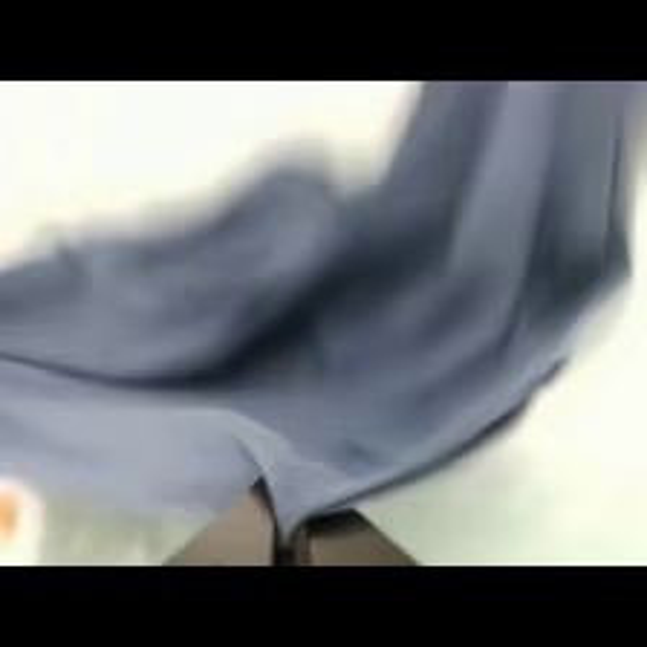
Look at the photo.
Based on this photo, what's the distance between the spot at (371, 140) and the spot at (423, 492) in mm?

around 212 mm

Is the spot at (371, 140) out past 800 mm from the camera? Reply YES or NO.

NO

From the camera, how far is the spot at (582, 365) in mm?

around 350 mm

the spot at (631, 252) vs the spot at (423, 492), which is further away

the spot at (423, 492)

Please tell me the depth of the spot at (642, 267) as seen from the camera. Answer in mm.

around 335 mm

